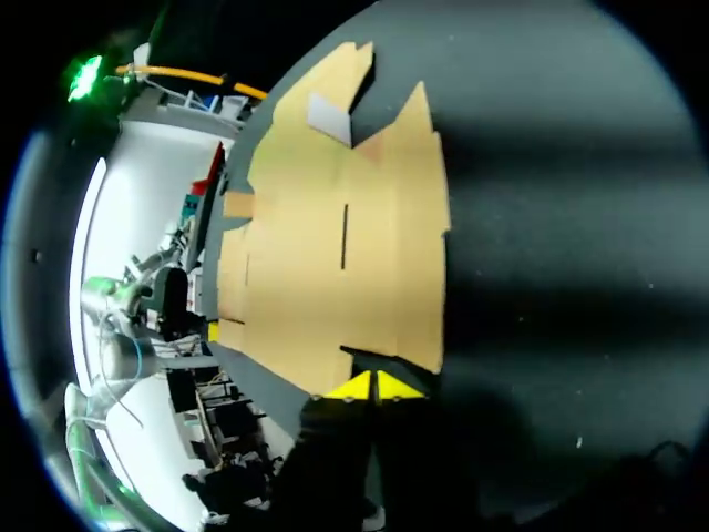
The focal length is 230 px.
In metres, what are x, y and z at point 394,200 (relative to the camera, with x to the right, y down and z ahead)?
(0.013, -0.045, 0.119)

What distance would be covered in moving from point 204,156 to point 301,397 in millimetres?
3704

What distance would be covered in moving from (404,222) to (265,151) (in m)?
0.300

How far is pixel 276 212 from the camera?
0.732 feet

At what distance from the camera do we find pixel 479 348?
0.086 meters

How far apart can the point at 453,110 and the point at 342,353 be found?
15.8 centimetres

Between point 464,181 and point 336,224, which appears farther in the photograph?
point 336,224

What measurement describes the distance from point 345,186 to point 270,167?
17.7 centimetres

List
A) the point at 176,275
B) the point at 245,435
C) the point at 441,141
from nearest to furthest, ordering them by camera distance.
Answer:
the point at 441,141 → the point at 176,275 → the point at 245,435

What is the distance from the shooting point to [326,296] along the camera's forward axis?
0.152m

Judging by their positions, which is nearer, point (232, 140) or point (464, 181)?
point (464, 181)

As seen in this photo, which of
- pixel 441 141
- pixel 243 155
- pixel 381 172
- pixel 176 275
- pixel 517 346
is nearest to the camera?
pixel 517 346

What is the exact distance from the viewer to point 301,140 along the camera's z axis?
8.10 inches

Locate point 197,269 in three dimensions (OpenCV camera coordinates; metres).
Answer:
(-2.031, -0.169, 2.180)

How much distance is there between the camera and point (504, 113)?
0.077 m

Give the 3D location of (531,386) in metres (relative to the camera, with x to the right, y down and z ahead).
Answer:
(0.064, 0.040, 0.069)

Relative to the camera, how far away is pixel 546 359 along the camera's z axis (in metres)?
0.067

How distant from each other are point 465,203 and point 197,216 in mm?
1643

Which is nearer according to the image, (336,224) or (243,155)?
(336,224)

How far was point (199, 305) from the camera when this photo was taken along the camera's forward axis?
217.8cm

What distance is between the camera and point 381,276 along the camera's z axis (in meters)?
0.121

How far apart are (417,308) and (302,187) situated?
15.3 cm

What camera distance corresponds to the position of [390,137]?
12.4 centimetres
